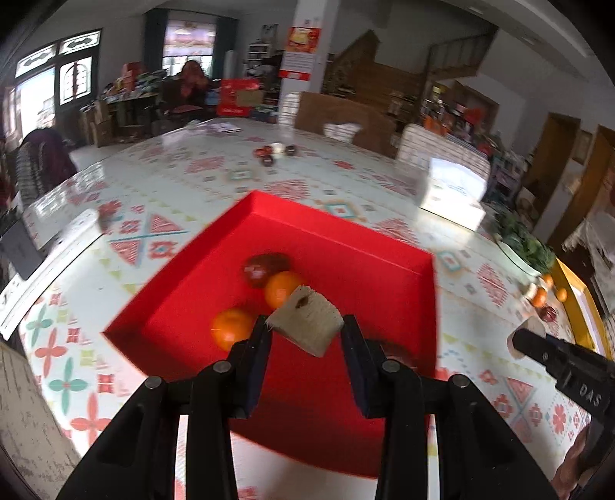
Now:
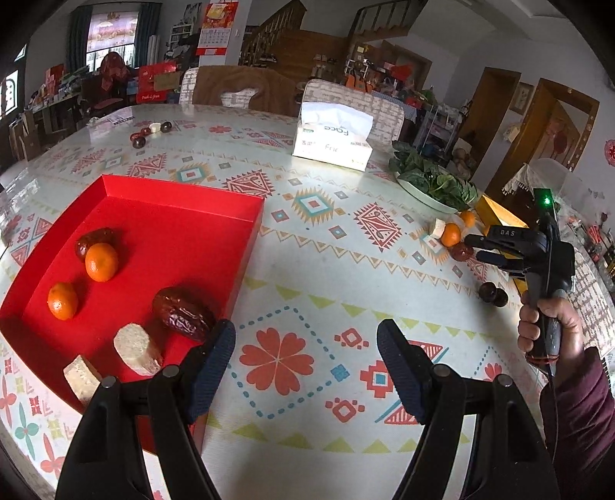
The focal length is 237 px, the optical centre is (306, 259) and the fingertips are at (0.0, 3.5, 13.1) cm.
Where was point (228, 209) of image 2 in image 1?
[398, 258]
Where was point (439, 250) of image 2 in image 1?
[530, 309]
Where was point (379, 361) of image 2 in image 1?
[502, 394]
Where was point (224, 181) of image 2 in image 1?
[375, 225]
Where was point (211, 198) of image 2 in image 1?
[383, 244]
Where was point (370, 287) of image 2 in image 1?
[495, 338]
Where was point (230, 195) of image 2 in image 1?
[405, 247]
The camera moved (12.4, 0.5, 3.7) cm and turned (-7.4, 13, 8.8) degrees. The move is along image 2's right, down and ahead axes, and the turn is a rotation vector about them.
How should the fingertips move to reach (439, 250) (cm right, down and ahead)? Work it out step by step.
Match in image 1: (530, 309)
Lens distortion: too large to triangulate
Depth ≈ 30.8 cm
Right of the camera ≈ 19.5 cm
Down from the camera ≈ -1.3 cm
From the fingertips = (right, down, depth) - fingertips = (19.5, -1.3, 30.8) - (0.0, 3.5, 13.1) = (19.5, -4.8, 17.7) cm
Between the fingers? no
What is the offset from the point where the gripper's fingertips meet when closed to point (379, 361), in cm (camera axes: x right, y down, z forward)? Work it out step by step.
Match in image 1: (502, 394)
Lens distortion: too large to triangulate
Depth ≈ 17.7 cm
Right of the camera ≈ 6.1 cm
Down from the camera ≈ 8.5 cm
From the fingertips = (right, down, depth) - fingertips = (6.1, 8.5, 17.7) - (0.0, 3.5, 13.1) = (6.1, 5.0, 4.6) cm
Between the fingers? no
